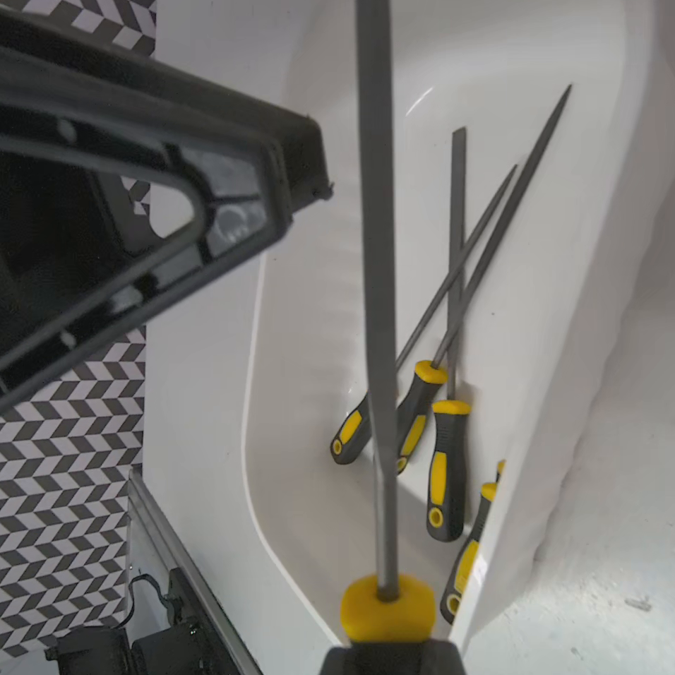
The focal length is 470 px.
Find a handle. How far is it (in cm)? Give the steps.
Pixel: (446, 517)
Opposite edges: (445, 541), (452, 400)
Size in the image = sqrt((452 - 445)^2 + (541 - 400)^2) = 141 px
Actual size: about 6.1 cm
Distance = focal length * actual size / size in the image = 470 * 6.1 / 141 = 20.3 cm
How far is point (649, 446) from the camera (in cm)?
16.6
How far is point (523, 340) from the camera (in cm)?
19.8
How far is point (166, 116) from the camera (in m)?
0.074
